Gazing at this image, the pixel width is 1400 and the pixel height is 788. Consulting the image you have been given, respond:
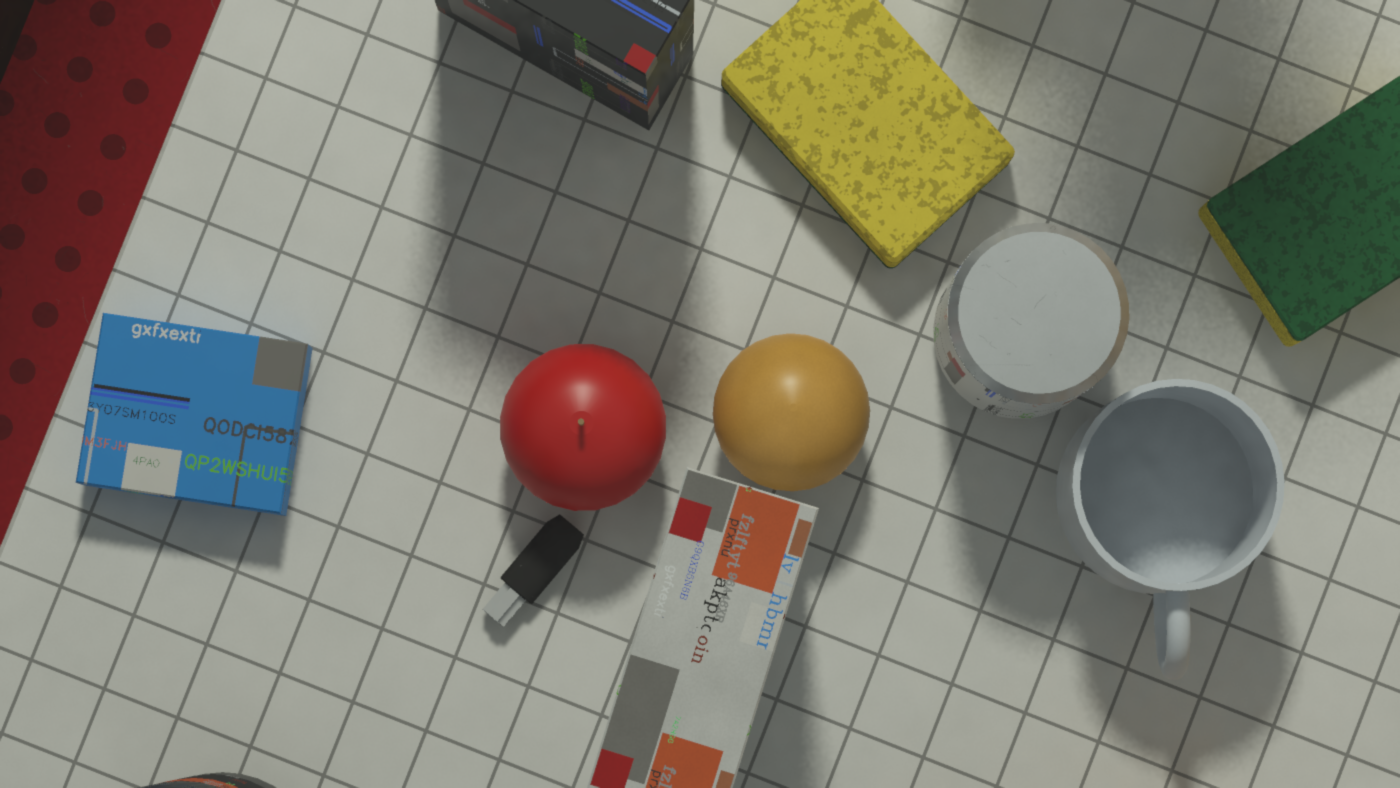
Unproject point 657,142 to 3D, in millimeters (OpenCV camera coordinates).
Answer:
(-18, -109, 1889)

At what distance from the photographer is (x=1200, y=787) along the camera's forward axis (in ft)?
6.142

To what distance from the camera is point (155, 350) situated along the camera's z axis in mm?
1855

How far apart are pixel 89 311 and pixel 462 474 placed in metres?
0.857

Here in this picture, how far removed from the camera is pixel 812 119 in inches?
73.17

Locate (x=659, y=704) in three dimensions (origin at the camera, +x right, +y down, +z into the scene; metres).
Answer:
(-0.015, 0.118, 1.659)

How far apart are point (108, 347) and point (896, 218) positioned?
33.9 centimetres

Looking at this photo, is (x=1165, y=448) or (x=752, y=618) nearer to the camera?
(x=752, y=618)

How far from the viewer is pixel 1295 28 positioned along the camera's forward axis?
74.54 inches

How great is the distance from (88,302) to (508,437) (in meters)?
0.908

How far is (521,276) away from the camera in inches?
74.21

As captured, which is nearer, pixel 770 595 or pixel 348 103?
pixel 770 595

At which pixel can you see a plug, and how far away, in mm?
(534, 568), 1864 mm

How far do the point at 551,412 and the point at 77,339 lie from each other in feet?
3.039

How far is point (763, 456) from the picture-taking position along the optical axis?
1823mm

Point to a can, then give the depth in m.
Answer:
[1031,321], 1.774 m

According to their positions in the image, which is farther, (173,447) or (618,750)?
(173,447)

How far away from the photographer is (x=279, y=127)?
188.8cm

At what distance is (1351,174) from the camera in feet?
6.072
